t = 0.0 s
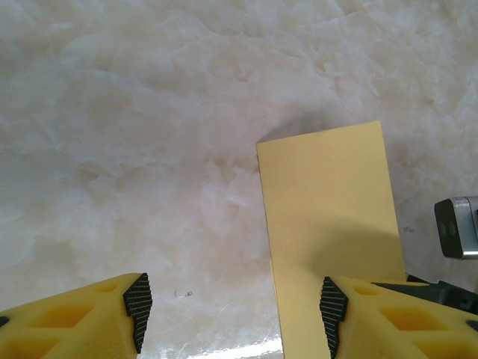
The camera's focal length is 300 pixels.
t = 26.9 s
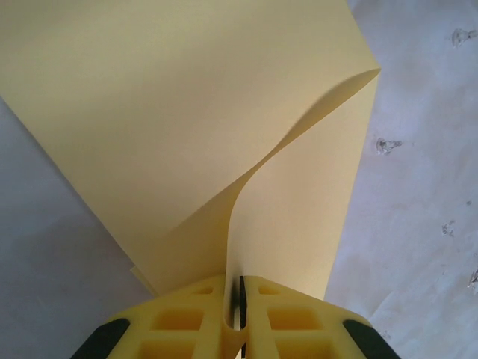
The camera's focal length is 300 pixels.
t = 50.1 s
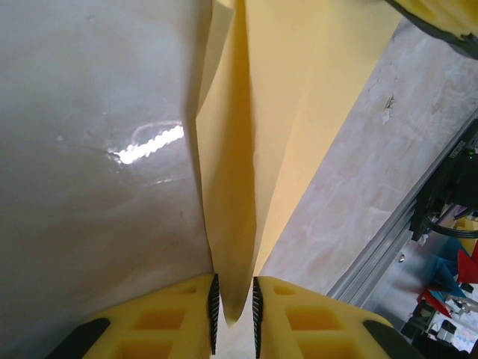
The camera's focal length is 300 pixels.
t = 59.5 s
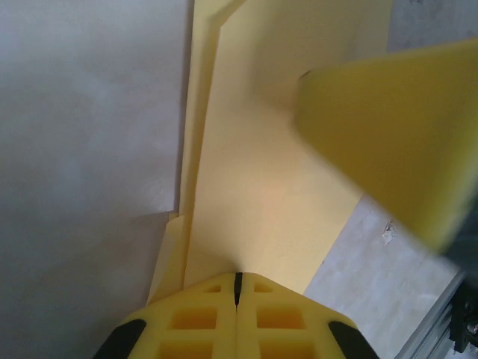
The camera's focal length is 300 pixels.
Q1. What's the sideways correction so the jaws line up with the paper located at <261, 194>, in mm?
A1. Right: 8mm

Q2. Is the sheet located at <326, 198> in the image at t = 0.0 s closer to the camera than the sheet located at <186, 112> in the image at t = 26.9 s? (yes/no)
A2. No

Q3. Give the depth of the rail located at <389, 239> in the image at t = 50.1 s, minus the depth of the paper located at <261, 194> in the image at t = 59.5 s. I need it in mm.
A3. 162mm

